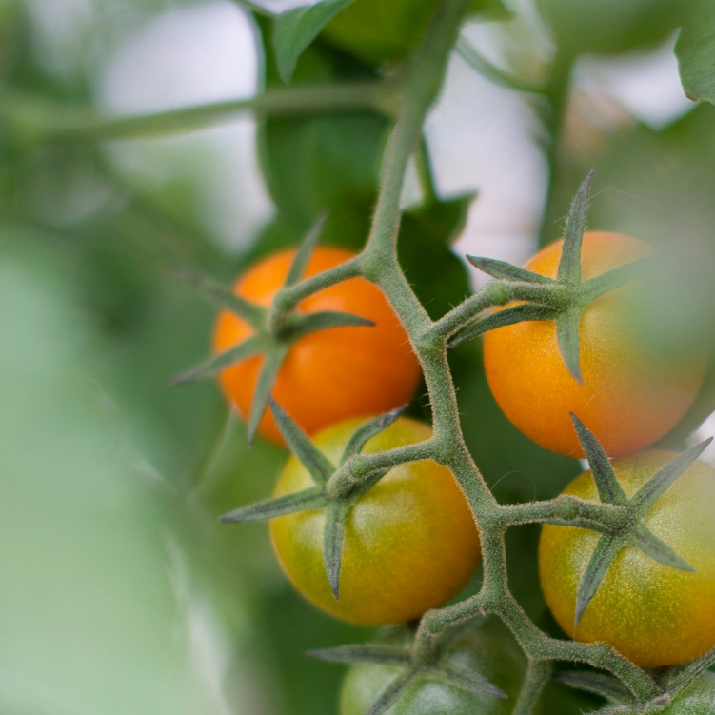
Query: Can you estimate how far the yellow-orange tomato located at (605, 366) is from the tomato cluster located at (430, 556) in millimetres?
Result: roughly 36 mm
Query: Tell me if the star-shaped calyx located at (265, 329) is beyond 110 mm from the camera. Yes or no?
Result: yes
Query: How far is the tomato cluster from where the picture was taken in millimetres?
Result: roughly 208 mm
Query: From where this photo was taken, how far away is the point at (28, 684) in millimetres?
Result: roughly 133 mm
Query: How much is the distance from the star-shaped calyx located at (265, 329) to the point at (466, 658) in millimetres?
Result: roughly 56 mm
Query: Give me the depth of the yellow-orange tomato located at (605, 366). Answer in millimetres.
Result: roughly 196 mm
